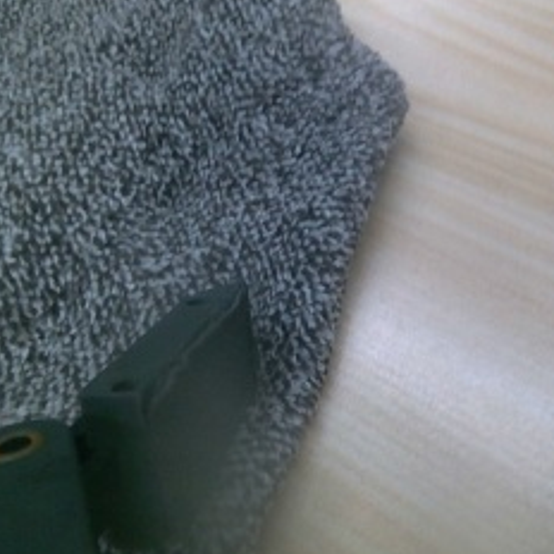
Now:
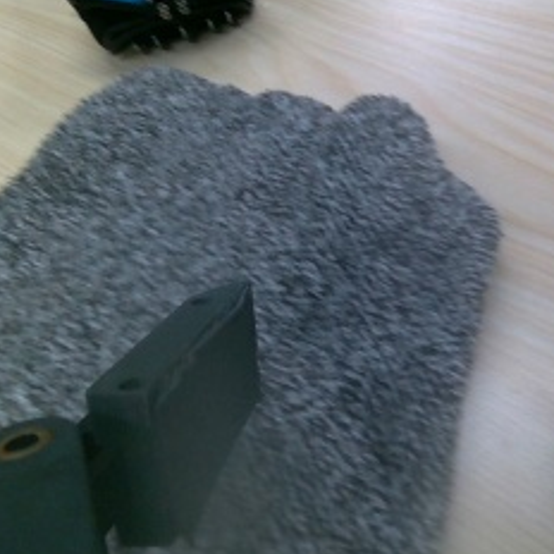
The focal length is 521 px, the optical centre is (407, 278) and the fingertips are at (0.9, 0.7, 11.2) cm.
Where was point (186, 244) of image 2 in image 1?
[33, 94]
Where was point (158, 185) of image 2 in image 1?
[14, 41]
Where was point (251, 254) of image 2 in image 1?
[109, 107]
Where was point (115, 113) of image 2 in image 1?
out of view
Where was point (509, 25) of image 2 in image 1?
out of view
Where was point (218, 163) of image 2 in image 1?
[88, 21]
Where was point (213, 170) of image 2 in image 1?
[80, 27]
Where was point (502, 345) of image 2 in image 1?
[400, 220]
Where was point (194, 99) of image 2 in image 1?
out of view
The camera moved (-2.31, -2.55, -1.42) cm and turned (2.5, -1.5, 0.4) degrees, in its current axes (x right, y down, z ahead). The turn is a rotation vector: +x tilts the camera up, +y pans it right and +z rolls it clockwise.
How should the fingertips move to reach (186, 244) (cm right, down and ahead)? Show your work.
In image 1: (33, 94)
Lens distortion: small
With the camera's turn undone = (33, 94) rotated by (-2.5, 1.5, -0.4) degrees = (57, 125)
Disparity in x = 57 − 186 = -129 px
Pixels from centre = 57 − 407 = -350 px
Depth = (focal length × move right − pixels from centre × move ahead) / disparity = (521 × (-2.31) − (-350) × (-1.42)) / (-129) = (-1203.51 − 497) / (-129) = -1700.51 / (-129) = 13.2 cm
Right of the camera = (x − centre x) × depth / focal length = (186 − 407) × 13.2 / 521 = -5.6 cm
Down from the camera = (y − centre y) × depth / focal length = (244 − 278) × 13.2 / 521 = -0.9 cm
From the fingertips = (right, down, depth) − fingertips = (-5.6, -0.9, 13.2) − (0.9, 0.7, 11.2) = (-6.5, -1.6, 2.0) cm
Between the fingers? no
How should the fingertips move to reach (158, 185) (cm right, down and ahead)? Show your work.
In image 1: (14, 41)
Lens distortion: small
With the camera's turn undone = (14, 41) rotated by (-2.5, 1.5, -0.4) degrees = (40, 75)
Disparity in x = 40 − 158 = -118 px
Pixels from centre = 40 − 407 = -367 px
Depth = (focal length × move right − pixels from centre × move ahead) / disparity = (521 × (-2.31) − (-367) × (-1.42)) / (-118) = (-1203.51 − 521.14) / (-118) = -1724.65 / (-118) = 14.6 cm
Right of the camera = (x − centre x) × depth / focal length = (158 − 407) × 14.6 / 521 = -7.0 cm
Down from the camera = (y − centre y) × depth / focal length = (185 − 278) × 14.6 / 521 = -2.6 cm
From the fingertips = (right, down, depth) − fingertips = (-7.0, -2.6, 14.6) − (0.9, 0.7, 11.2) = (-7.9, -3.3, 3.4) cm
Between the fingers? no
